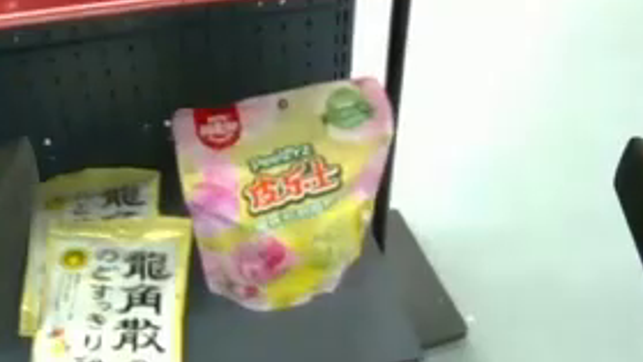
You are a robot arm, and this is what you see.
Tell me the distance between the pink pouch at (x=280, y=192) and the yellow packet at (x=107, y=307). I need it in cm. I get 18.3 cm.
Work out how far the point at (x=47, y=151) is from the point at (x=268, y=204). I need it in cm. I'd say 28.1 cm.
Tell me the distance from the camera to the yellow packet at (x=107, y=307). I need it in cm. It's about 63.9 cm away.
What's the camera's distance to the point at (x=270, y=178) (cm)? Looks like 59.2 cm.
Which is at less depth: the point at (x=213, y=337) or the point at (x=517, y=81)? The point at (x=213, y=337) is closer to the camera.
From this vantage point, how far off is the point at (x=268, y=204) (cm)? Looks like 60.4 cm.
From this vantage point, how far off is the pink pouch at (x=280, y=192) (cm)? Maybe 60.1 cm.
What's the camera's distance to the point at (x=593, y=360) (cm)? Around 124.5 cm.
